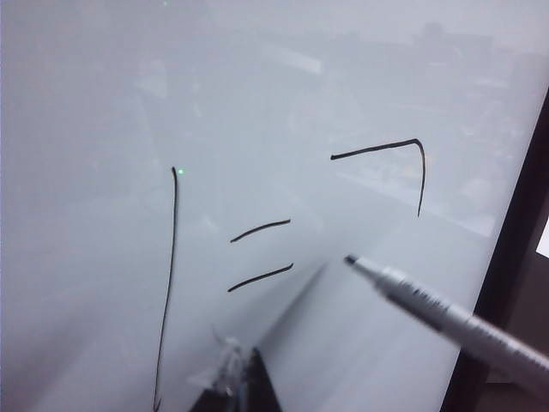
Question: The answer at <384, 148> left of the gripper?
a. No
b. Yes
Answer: a

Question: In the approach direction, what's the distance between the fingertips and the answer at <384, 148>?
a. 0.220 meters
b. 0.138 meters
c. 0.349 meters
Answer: b

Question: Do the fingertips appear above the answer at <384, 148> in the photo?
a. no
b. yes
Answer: a

